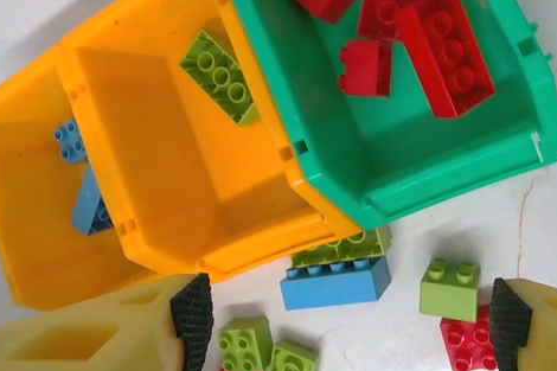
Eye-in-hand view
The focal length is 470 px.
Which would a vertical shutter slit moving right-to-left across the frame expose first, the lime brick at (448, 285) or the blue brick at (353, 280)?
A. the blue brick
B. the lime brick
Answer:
B
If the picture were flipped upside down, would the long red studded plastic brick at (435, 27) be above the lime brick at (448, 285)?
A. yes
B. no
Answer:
B
